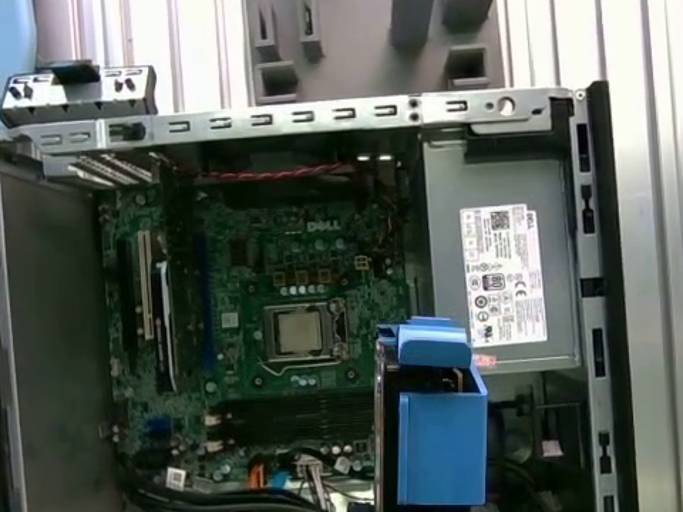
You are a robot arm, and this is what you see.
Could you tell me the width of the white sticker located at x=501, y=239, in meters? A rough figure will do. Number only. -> 0.04
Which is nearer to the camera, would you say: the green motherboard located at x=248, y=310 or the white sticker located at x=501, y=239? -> white sticker
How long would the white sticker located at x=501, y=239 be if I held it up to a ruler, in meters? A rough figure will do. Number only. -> 0.08
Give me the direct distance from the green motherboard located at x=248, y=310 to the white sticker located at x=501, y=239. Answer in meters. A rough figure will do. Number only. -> 0.23
